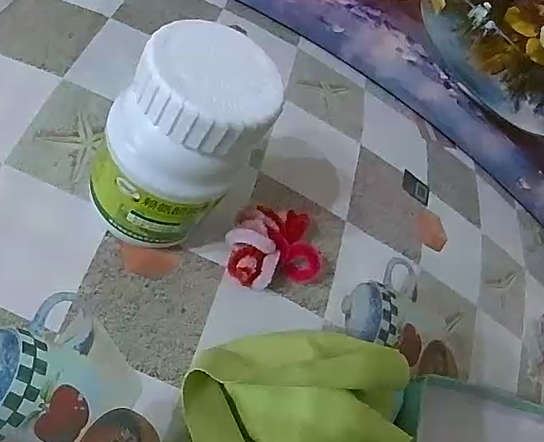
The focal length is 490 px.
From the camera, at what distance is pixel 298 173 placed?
11.68 inches

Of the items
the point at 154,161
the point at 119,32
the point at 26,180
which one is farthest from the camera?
the point at 119,32

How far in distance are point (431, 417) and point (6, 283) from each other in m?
0.25

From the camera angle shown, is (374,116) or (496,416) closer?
(496,416)

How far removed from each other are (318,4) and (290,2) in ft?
0.07

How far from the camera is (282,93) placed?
0.17 meters

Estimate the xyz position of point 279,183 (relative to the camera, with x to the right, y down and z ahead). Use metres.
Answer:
(0.005, -0.022, 0.286)

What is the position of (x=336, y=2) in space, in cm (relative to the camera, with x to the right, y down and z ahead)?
(5.7, -16.7, 34.6)

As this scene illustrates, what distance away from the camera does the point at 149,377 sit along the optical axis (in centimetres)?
20.2

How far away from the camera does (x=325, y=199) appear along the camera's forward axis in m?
0.30

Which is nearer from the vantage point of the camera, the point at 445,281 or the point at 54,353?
the point at 54,353

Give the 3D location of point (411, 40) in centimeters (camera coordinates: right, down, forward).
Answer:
(11.5, -14.4, 35.6)

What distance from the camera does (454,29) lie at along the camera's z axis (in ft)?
1.13

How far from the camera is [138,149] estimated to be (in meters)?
0.17

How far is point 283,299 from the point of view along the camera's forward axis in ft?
0.83

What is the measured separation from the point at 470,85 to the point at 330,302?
0.23 metres

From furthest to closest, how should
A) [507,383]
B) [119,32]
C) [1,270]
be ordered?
[507,383] → [119,32] → [1,270]

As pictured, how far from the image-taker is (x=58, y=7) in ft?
0.90

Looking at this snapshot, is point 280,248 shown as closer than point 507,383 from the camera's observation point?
Yes

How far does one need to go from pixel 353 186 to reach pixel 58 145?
181mm

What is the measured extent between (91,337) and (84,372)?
0.02 m

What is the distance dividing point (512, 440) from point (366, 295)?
0.543 feet

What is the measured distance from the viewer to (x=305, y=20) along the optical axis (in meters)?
0.36
